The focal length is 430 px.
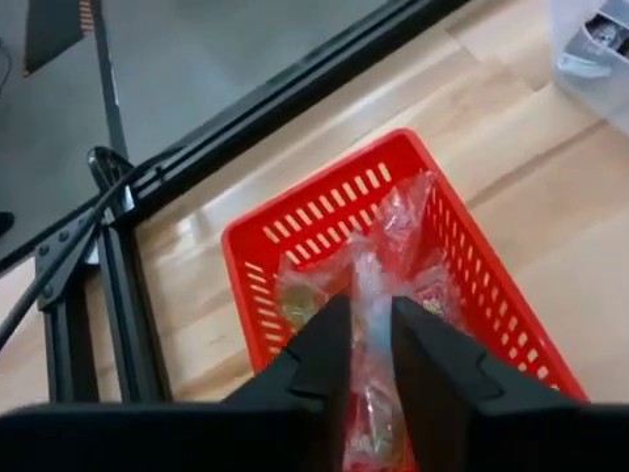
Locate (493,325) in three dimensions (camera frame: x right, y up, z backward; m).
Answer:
(0.080, -0.040, -0.186)

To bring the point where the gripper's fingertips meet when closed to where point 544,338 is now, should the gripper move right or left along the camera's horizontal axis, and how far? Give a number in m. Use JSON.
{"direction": "right", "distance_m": 0.068}

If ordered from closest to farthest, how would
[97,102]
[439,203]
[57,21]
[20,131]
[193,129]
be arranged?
1. [439,203]
2. [193,129]
3. [97,102]
4. [20,131]
5. [57,21]

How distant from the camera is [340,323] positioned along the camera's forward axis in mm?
86

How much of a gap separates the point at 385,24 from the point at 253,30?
169.5 cm

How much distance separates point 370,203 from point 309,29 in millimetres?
1638

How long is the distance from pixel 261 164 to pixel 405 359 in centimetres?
24.7

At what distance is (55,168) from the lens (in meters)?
1.977

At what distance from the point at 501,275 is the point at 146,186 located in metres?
0.266

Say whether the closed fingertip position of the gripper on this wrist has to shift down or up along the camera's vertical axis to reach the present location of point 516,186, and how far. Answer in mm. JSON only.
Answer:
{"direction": "up", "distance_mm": 47}

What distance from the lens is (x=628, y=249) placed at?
0.647 feet

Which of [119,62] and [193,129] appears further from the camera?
[119,62]

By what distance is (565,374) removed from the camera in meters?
0.141

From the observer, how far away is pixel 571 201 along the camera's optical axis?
0.711ft

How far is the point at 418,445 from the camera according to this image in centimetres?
8.1

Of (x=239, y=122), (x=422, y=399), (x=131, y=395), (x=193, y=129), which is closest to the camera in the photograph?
(x=422, y=399)

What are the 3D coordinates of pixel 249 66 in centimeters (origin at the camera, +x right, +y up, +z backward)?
(-25.9, 68.3, -172.4)

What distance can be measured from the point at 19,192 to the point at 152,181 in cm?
210.6

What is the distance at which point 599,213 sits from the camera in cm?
20.9

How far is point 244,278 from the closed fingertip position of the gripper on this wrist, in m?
0.119

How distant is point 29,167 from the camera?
2.073m

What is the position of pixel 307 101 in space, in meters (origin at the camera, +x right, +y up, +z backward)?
(-0.005, 0.099, -0.315)

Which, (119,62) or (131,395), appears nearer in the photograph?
(131,395)

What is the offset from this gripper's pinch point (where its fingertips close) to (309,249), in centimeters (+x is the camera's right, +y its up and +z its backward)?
(-1.7, 1.2, -13.8)

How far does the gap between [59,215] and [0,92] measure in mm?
1259

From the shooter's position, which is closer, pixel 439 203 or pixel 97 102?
pixel 439 203

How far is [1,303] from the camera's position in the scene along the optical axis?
0.366 metres
